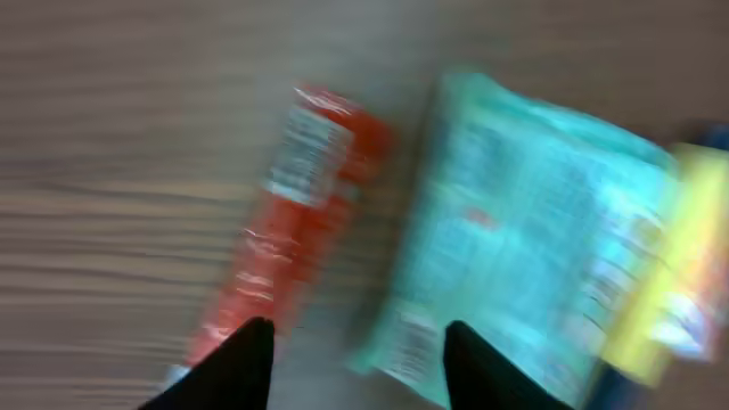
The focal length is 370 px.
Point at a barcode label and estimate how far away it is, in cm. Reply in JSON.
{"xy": [317, 140], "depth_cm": 14.6}
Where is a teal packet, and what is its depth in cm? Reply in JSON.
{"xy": [545, 187], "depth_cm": 11.9}
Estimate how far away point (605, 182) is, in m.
0.111
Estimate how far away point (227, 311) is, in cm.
15.5
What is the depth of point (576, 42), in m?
0.143
